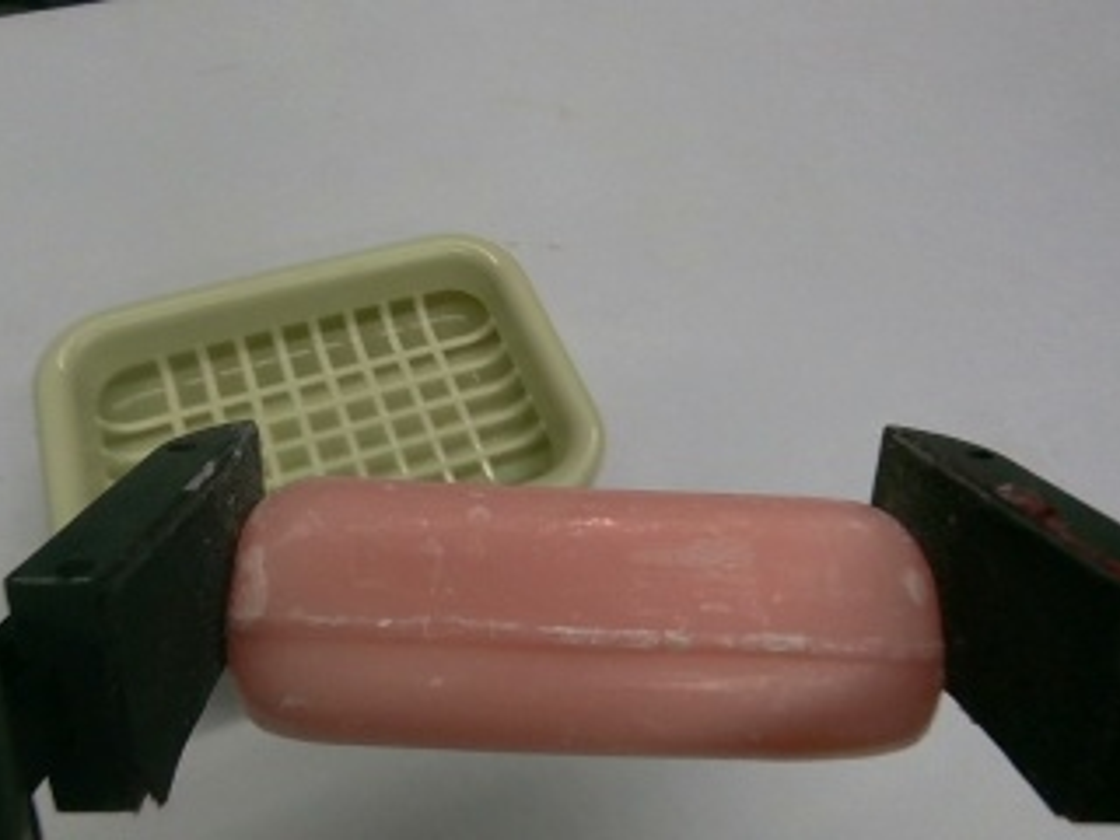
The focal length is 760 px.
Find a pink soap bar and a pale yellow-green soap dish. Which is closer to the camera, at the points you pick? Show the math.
Pink soap bar: at (582, 617), depth ≈ 7.6 cm
Pale yellow-green soap dish: at (320, 376), depth ≈ 19.8 cm
Compare the depths: 7.6 < 19.8
Answer: pink soap bar
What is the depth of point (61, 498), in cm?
15.8
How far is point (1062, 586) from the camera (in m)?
0.067
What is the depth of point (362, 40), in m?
0.299
